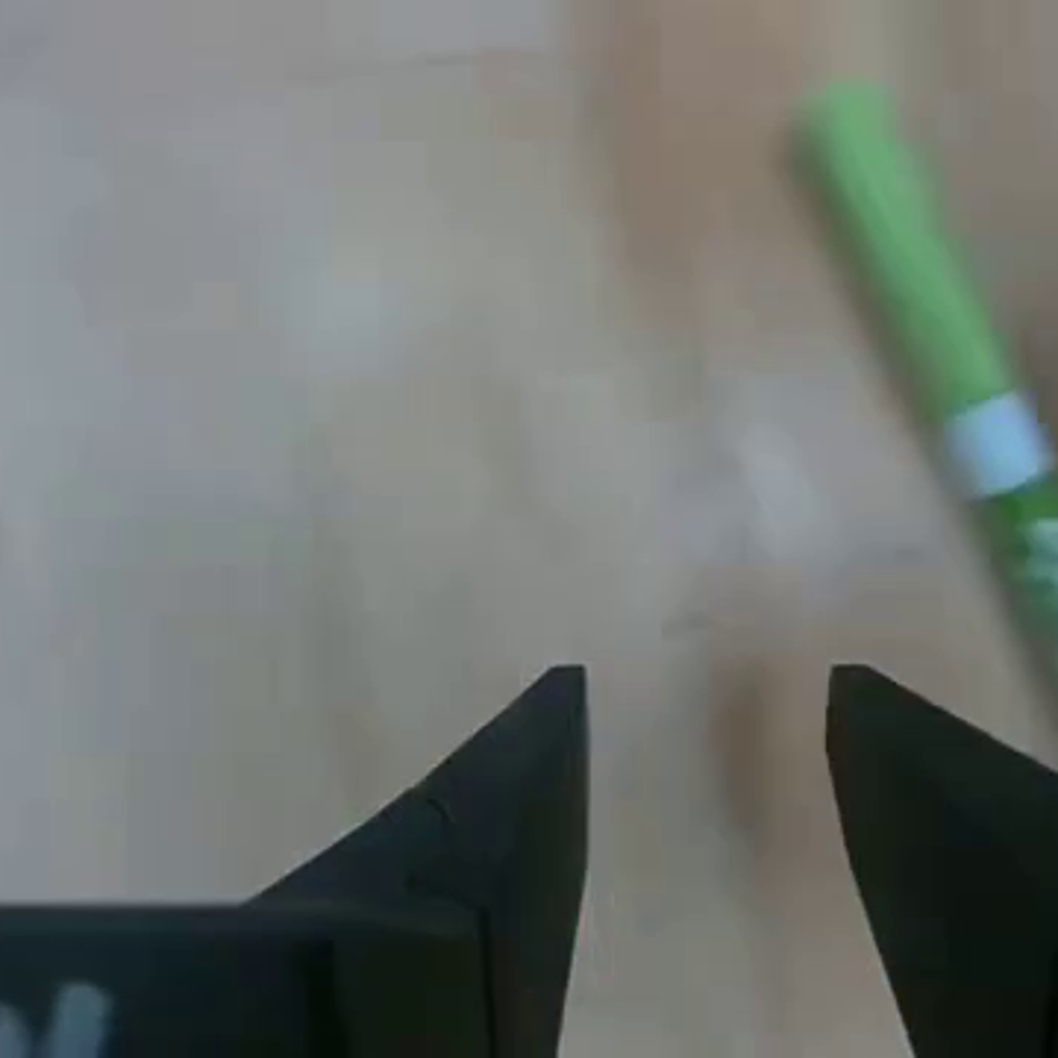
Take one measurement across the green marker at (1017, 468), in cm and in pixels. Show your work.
Actual span ≈ 1.2 cm
Opposite edges: (969, 490), (1050, 454)
Apparent span = √((1050 - 969)² + (490 - 454)²) = 89 px
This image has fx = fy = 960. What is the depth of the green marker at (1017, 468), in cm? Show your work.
Depth = focal length · actual span / apparent span = 960 · 1.2 / 89 = 12.9 cm
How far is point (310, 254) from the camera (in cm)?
13.0
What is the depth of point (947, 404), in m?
0.129
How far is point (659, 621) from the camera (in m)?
0.132
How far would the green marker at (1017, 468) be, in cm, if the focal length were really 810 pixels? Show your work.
Depth = focal length · actual span / apparent span = 810 · 1.2 / 89 = 10.9 cm
